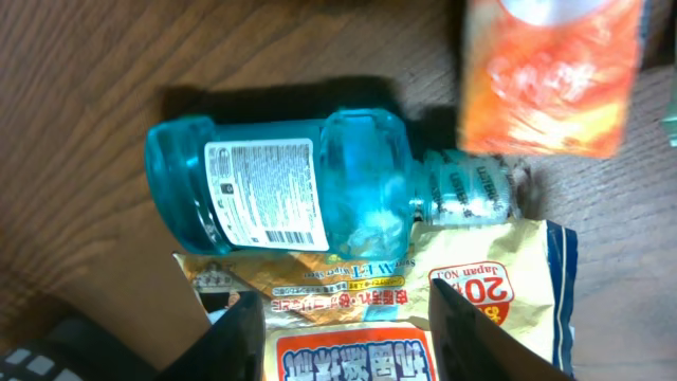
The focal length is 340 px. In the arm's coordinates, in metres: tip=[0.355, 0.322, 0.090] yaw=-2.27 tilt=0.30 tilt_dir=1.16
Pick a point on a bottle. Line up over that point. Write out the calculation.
Bottle: pixel (274, 181)
Where the gripper would land: (371, 217)
Offset right in the image ≈ -0.040 m
Offset up in the image ≈ 0.011 m
Image right, in the arm's axes = (cos(yaw), sin(yaw)) = (cos(-2.27), sin(-2.27)) = (-0.644, -0.765)
Image up, in the arm's axes = (-sin(yaw), cos(yaw)) = (0.765, -0.644)
Move = offset right × image right + offset up × image up = -0.040 × (-0.644, -0.765) + 0.011 × (0.765, -0.644) = (0.034, 0.024) m
Goal = tip + move = (0.355, 0.322) + (0.034, 0.024) = (0.389, 0.346) m
Length of the move = √(0.034² + 0.024²) = 0.042 m
Lined up before the move (within 0.02 m)? 0.042 ≥ 0.02, so no
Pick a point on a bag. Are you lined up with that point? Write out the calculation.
Bag: pixel (487, 280)
Where the gripper would land: (371, 217)
Offset right in the image ≈ 0.050 m
Offset up in the image ≈ -0.027 m
Image right, in the arm's axes = (cos(yaw), sin(yaw)) = (cos(-2.27), sin(-2.27)) = (-0.644, -0.765)
Image up, in the arm's axes = (-sin(yaw), cos(yaw)) = (0.765, -0.644)
Move = offset right × image right + offset up × image up = 0.050 × (-0.644, -0.765) + (-0.027) × (0.765, -0.644) = (-0.053, -0.021) m
Goal = tip + move = (0.355, 0.322) + (-0.053, -0.021) = (0.302, 0.301) m
Length of the move = √((-0.053)² + (-0.021)²) = 0.057 m
Lined up (within 0.02 m)? 0.057 ≥ 0.02, so no
